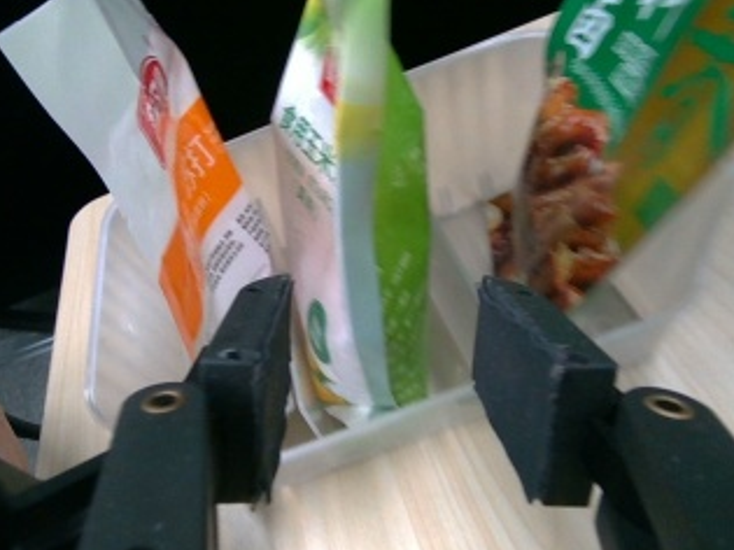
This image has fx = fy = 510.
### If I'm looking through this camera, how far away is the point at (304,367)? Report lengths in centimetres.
21.8 centimetres

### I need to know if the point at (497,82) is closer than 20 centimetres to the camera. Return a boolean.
false

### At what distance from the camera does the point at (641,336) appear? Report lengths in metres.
0.203 metres

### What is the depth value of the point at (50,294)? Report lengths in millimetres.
1207 millimetres

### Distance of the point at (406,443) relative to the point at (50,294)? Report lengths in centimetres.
126.3 centimetres

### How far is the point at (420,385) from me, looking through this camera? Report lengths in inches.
8.1 inches

